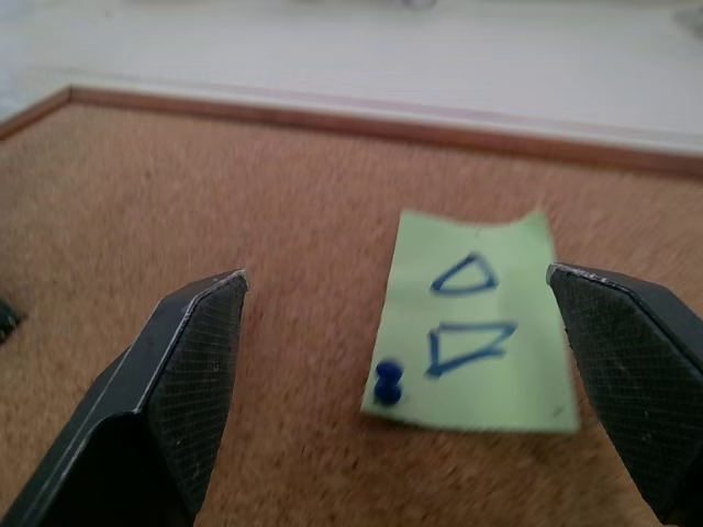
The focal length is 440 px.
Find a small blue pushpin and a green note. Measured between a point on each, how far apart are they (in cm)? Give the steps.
Small blue pushpin: pixel (387, 382), depth ≈ 11.4 cm
Green note: pixel (473, 329), depth ≈ 12.6 cm
Difference in the image plane ≈ 2.9 cm
Depth difference = 12.6 − 11.4 = 1.2 cm
Total distance = √(difference in the image plane² + depth difference²) = √(2.9² + 1.2²) = 3.1 cm
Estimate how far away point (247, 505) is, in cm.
9.8
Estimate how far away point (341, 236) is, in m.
0.162
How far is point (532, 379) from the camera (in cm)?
11.3
